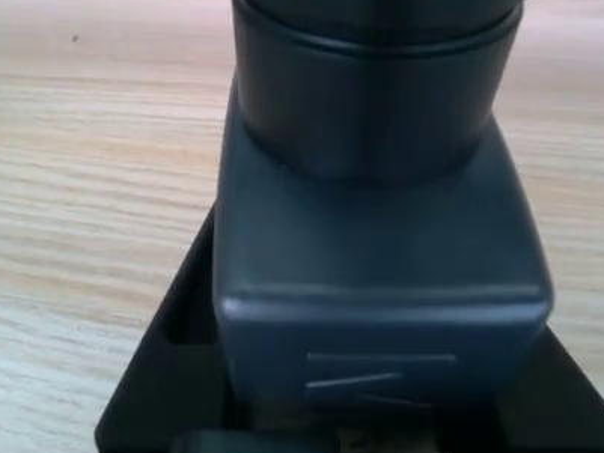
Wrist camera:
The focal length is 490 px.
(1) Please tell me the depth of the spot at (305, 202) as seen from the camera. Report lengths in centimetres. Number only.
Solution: 6.7
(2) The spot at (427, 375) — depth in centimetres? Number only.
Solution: 6.9
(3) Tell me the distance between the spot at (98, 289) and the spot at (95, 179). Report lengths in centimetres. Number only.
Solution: 6.3
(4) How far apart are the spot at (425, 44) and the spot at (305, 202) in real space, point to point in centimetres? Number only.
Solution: 2.5
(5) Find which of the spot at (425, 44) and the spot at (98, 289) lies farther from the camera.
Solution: spot at (98, 289)
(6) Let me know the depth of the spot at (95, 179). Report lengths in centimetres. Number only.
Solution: 22.0
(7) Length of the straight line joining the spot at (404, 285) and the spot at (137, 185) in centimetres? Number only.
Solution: 17.9
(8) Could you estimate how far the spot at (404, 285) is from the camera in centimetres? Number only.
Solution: 6.1
